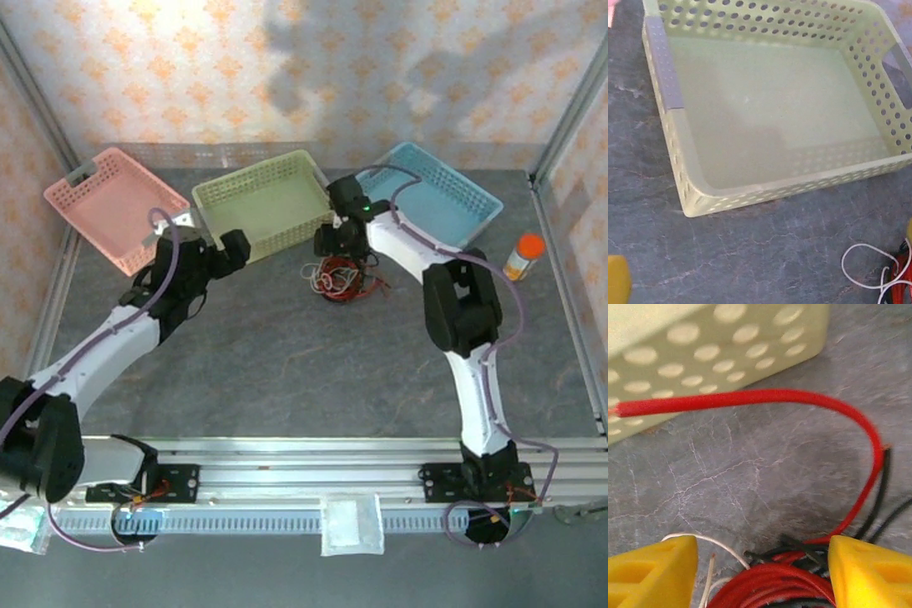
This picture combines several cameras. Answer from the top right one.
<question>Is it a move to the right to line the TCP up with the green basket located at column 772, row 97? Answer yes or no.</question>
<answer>No.</answer>
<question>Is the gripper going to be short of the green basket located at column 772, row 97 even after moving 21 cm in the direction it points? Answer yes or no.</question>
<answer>Yes.</answer>
